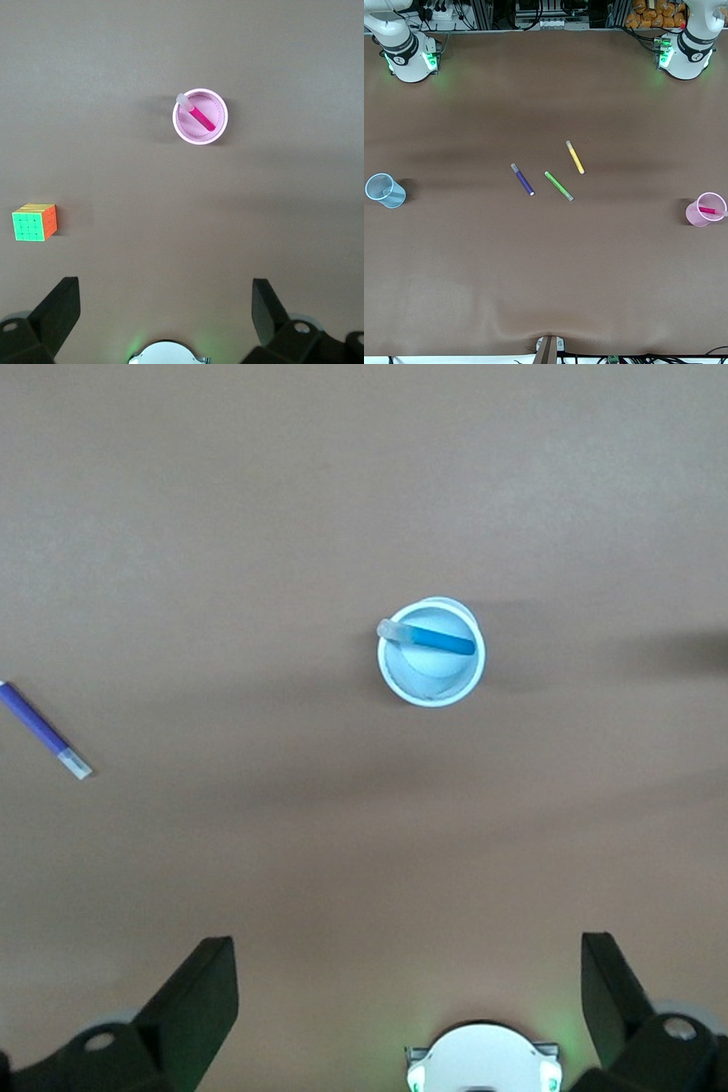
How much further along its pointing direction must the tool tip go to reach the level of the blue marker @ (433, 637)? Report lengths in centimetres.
In the pointing direction, the distance still to close between the jaws and the blue marker @ (433, 637) is 41.7 cm.
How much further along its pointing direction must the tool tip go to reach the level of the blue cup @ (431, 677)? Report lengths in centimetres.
In the pointing direction, the distance still to close between the jaws and the blue cup @ (431, 677) is 42.9 cm.
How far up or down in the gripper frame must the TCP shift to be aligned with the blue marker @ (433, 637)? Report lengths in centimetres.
In the wrist camera image, the vertical offset of the blue marker @ (433, 637) from the gripper's pointing line is 10.1 cm up.
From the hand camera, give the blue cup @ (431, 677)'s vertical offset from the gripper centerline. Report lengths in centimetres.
Looking through the wrist camera, the vertical separation between the gripper's forward line and the blue cup @ (431, 677) is 6.3 cm up.
